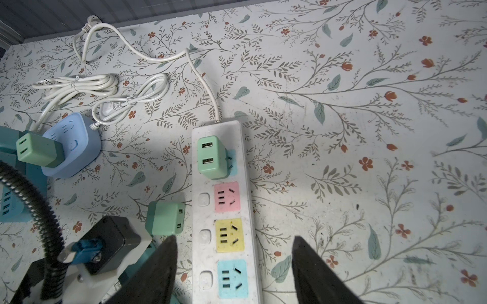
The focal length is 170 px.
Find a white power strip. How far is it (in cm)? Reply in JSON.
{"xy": [225, 272], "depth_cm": 19.6}
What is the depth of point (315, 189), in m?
0.23
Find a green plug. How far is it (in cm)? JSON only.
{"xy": [39, 151], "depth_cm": 26.1}
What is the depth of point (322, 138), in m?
0.25
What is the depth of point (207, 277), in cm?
19.8
